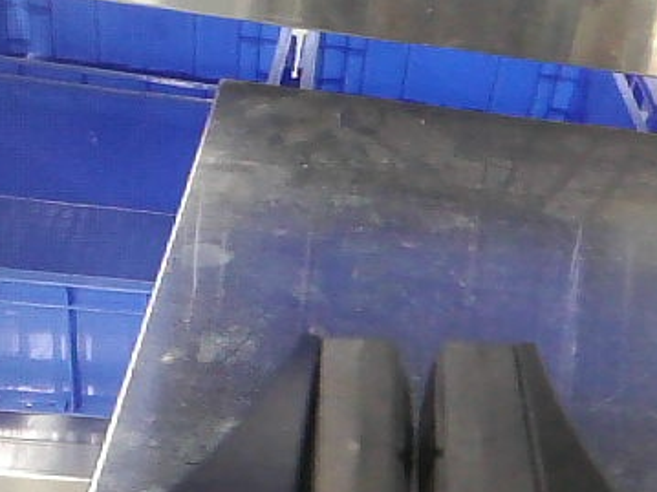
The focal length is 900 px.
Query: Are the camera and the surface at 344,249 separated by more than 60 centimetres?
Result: No
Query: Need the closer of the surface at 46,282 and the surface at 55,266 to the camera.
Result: The surface at 46,282
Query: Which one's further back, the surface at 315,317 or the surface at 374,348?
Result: The surface at 315,317
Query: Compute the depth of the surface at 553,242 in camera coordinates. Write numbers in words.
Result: Forty-seven centimetres
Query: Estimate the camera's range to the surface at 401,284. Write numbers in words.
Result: Forty-three centimetres
